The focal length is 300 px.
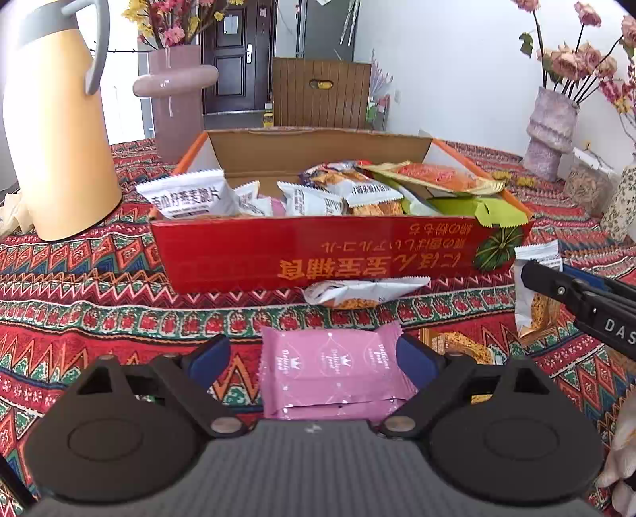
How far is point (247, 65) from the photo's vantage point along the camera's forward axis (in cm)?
368.1

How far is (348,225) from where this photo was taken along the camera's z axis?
0.633 ft

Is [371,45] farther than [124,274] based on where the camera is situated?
Yes

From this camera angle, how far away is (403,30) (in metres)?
1.42

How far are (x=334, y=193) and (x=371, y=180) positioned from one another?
0.139 feet

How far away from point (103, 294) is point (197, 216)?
0.420 ft

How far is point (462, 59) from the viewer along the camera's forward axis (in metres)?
0.98

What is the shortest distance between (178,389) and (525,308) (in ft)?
0.70

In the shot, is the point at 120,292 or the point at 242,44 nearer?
the point at 120,292

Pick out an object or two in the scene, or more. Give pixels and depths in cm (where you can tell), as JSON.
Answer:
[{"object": "patterned cloth", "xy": [79, 278], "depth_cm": 22.0}, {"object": "pink packet", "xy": [333, 368]}, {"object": "red box", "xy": [318, 255], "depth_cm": 20.8}]

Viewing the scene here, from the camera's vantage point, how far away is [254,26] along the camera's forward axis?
3278 mm

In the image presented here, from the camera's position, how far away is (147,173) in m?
0.40

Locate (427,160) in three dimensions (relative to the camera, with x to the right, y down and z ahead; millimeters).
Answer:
(167, -154, 397)

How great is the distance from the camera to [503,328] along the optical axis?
0.21 metres

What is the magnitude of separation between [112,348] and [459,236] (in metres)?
0.28

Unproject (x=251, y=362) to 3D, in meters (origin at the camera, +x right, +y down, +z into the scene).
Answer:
(-0.040, 0.062, 0.180)

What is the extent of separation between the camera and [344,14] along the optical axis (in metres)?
2.12

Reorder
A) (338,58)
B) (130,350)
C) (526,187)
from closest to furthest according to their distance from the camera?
1. (130,350)
2. (526,187)
3. (338,58)
